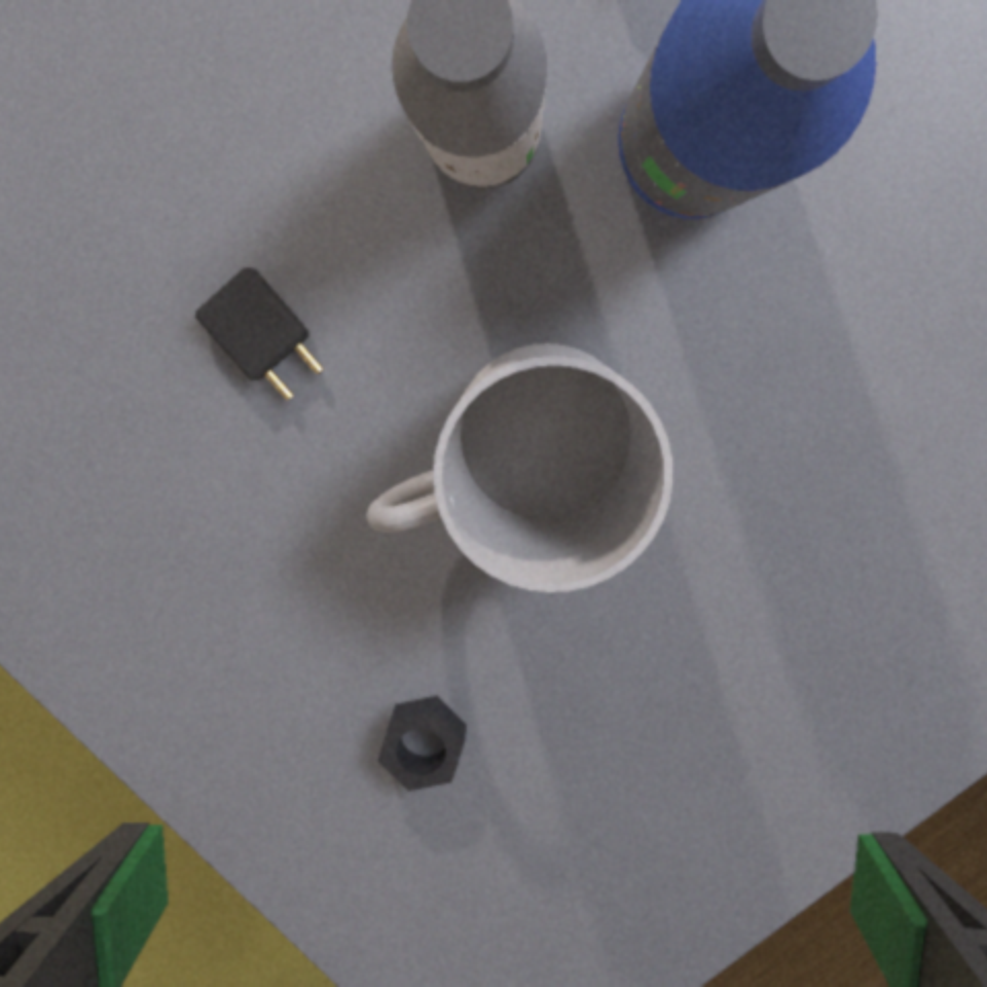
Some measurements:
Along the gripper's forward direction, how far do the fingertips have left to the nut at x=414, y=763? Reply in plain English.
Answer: The approach depth from the fingertips to the nut at x=414, y=763 is about 0.328m.
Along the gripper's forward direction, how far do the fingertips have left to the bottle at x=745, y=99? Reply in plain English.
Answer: The approach depth from the fingertips to the bottle at x=745, y=99 is about 0.194m.
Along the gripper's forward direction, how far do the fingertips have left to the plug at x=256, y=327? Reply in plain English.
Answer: The approach depth from the fingertips to the plug at x=256, y=327 is about 0.329m.
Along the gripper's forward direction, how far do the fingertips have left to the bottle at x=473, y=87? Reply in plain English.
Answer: The approach depth from the fingertips to the bottle at x=473, y=87 is about 0.194m.
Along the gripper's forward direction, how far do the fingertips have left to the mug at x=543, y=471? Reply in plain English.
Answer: The approach depth from the fingertips to the mug at x=543, y=471 is about 0.337m.
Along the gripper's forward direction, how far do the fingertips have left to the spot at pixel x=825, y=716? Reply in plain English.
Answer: The approach depth from the fingertips to the spot at pixel x=825, y=716 is about 0.338m.
